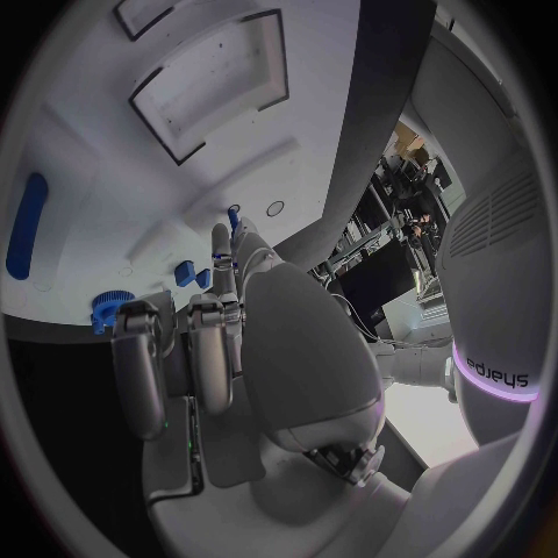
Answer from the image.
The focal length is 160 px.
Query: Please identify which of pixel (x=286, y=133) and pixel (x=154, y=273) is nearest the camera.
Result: Of pixel (x=286, y=133) and pixel (x=154, y=273), the camera is closer to pixel (x=286, y=133).
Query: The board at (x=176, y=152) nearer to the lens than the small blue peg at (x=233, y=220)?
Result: Yes.
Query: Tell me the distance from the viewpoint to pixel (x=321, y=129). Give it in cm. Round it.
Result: In camera coordinates, pixel (x=321, y=129) has a depth of 11 cm.
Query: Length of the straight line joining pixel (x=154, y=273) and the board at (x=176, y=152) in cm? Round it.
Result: The straight-line distance between pixel (x=154, y=273) and the board at (x=176, y=152) is 14 cm.
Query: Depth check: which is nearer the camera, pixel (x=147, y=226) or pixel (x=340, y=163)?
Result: Between pixel (x=147, y=226) and pixel (x=340, y=163), the one more in the foreground is pixel (x=147, y=226).
